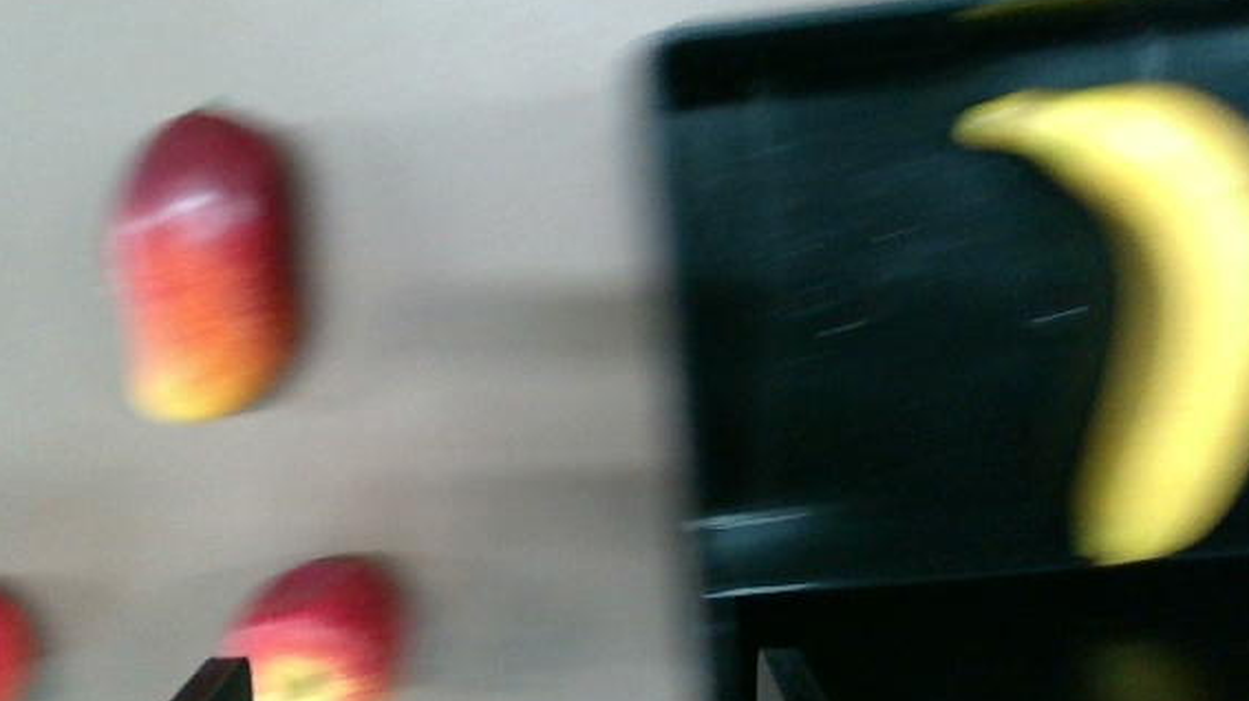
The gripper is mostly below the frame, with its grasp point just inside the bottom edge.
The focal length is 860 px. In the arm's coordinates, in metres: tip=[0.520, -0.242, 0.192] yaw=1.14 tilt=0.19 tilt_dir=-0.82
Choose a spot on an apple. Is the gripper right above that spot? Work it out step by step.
Apple: pixel (321, 635)
Where the gripper would land: (574, 374)
Offset right in the image ≈ -0.097 m
Offset up in the image ≈ -0.089 m
Image right, in the arm's axes = (cos(yaw), sin(yaw)) = (cos(1.14), sin(1.14)) = (0.418, 0.909)
Image up, in the arm's axes = (-sin(yaw), cos(yaw)) = (-0.909, 0.418)
Move = offset right * image right + offset up * image up = -0.097 * (0.418, 0.909) + (-0.089) * (-0.909, 0.418) = (0.040, -0.125) m
Goal = tip + move = (0.520, -0.242) + (0.040, -0.125) = (0.560, -0.367) m
Distance to move = sqrt(0.040^2 + (-0.125)^2) = 0.131 m
Lined up (within 0.02 m)? 0.131 >= 0.02, so no
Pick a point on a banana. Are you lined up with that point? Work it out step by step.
Banana: pixel (1164, 164)
Where the gripper would land: (574, 374)
Offset right in the image ≈ 0.209 m
Offset up in the image ≈ 0.083 m
Image right, in the arm's axes = (cos(yaw), sin(yaw)) = (cos(1.14), sin(1.14)) = (0.418, 0.909)
Image up, in the arm's axes = (-sin(yaw), cos(yaw)) = (-0.909, 0.418)
Move = offset right * image right + offset up * image up = 0.209 * (0.418, 0.909) + 0.083 * (-0.909, 0.418) = (0.012, 0.225) m
Goal = tip + move = (0.520, -0.242) + (0.012, 0.225) = (0.532, -0.017) m
Distance to move = sqrt(0.012^2 + 0.225^2) = 0.225 m
Lined up (within 0.02 m)? 0.225 >= 0.02, so no
